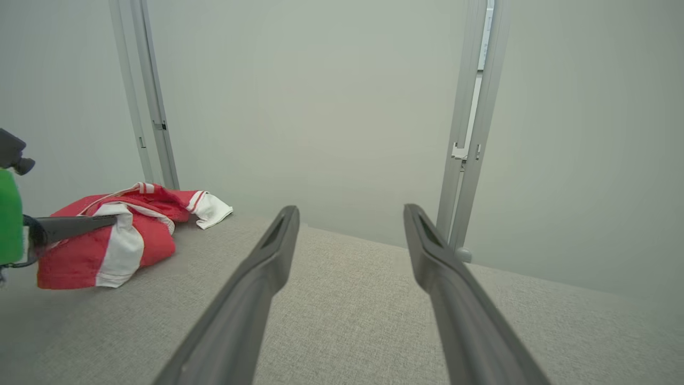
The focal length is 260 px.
Operator: Say how far the spot at pixel [168, 238] is from the metal frame posts seen at [461, 132]. Give it in cm. No need to be exact.
Robot: 60 centimeters
Operator: Say how far the spot at pixel [174, 95] is from the spot at pixel [341, 298]. Give it in cm. No need to be exact.
Robot: 96 centimeters
Operator: Say how far the spot at pixel [250, 193] is from the spot at pixel [89, 330]. Give it in cm. No need to be exact.
Robot: 66 centimeters
Operator: Say how far the spot at pixel [142, 222] is from the spot at pixel [448, 100]. Give it in cm. No need to be exact.
Robot: 61 centimeters
